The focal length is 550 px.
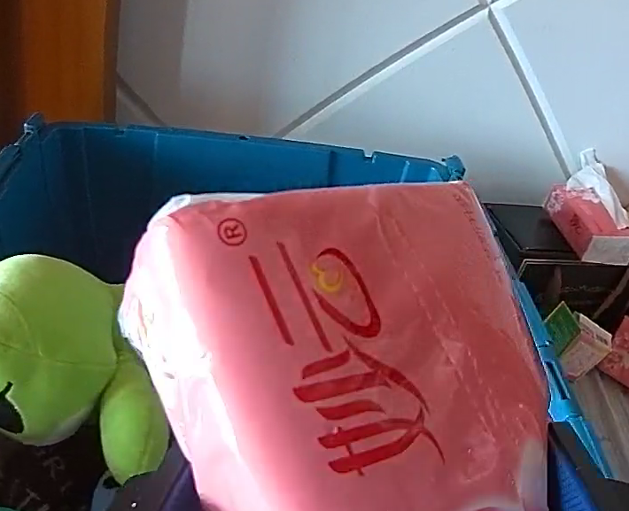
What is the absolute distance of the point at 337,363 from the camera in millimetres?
92

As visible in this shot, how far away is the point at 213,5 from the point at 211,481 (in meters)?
0.602

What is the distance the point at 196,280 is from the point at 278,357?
0.019 m

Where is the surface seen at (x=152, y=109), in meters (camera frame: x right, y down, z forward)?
(-0.207, -0.185, 0.653)

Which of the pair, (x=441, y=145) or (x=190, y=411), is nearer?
(x=190, y=411)

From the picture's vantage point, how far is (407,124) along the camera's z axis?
2.269 feet

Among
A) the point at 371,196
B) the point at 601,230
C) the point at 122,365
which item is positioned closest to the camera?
the point at 371,196

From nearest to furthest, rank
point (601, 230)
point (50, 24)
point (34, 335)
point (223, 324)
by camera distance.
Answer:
1. point (223, 324)
2. point (34, 335)
3. point (50, 24)
4. point (601, 230)

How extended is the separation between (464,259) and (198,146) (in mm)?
413

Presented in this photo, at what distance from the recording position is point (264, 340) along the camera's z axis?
0.294ft

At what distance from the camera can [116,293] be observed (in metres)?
0.315

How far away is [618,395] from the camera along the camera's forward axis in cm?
70.9

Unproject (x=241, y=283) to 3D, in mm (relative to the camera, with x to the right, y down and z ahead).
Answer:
(-12, 5, 92)

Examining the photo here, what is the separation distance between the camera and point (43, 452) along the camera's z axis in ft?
1.038

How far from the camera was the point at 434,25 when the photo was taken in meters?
0.615

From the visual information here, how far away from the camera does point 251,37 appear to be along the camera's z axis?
61.2 cm

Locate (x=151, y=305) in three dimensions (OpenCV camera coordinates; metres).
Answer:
(-0.031, 0.009, 0.099)

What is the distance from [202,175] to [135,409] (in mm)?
282

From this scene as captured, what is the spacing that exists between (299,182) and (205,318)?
43.1 cm

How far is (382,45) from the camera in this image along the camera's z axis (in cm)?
62.9

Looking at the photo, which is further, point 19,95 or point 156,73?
point 156,73

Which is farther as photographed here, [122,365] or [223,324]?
[122,365]

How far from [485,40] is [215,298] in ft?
2.117
